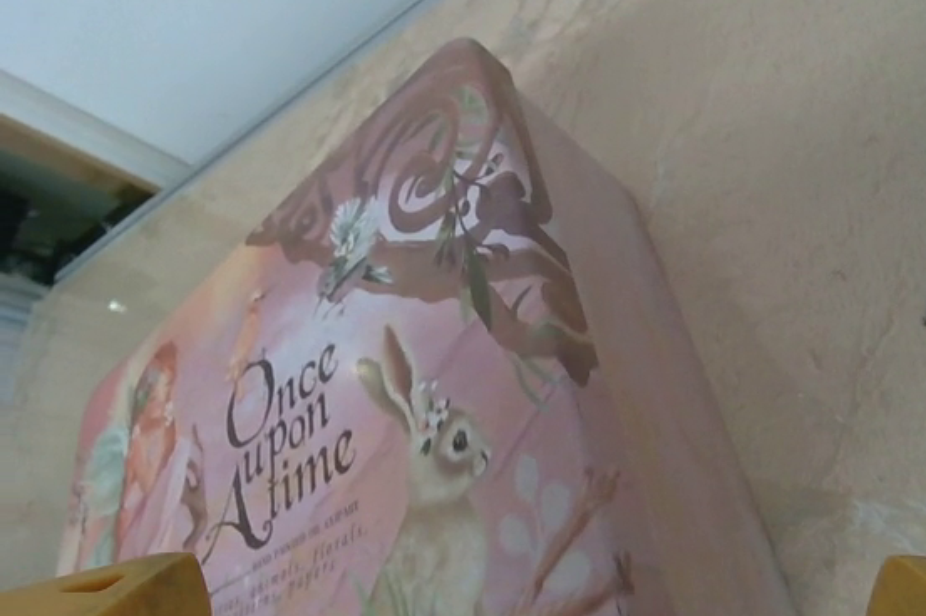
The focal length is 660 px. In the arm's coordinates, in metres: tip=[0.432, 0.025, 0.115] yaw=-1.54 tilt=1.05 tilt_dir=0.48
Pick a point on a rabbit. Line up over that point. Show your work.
Rabbit: at (437, 561)
Going straight down, the gripper lands at: (594, 592)
Gap right in the image ≈ -0.036 m
Gap up in the image ≈ 0.007 m
Image right, in the arm's axes = (cos(yaw), sin(yaw)) = (cos(-1.54), sin(-1.54)) = (0.031, -1.000)
Image up, in the arm's axes = (-sin(yaw), cos(yaw)) = (1.000, 0.031)
Move = gap right × image right + gap up × image up = -0.036 × (0.031, -1.000) + 0.007 × (1.000, 0.031) = (0.006, 0.036) m
Target = tip + move = (0.432, 0.025) + (0.006, 0.036) = (0.438, 0.061) m
Distance to move = √(0.006² + 0.036²) = 0.036 m
Lined up already (within 0.02 m)? 0.036 ≥ 0.02, so no
